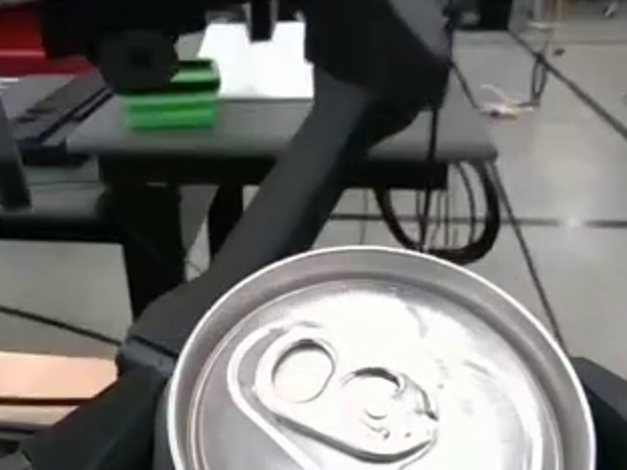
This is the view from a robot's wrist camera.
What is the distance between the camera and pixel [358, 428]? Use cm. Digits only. 8.7
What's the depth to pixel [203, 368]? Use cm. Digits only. 9.1
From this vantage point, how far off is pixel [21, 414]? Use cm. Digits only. 48.1
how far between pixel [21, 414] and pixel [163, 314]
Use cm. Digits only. 21.4
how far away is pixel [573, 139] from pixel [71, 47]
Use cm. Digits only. 379.1
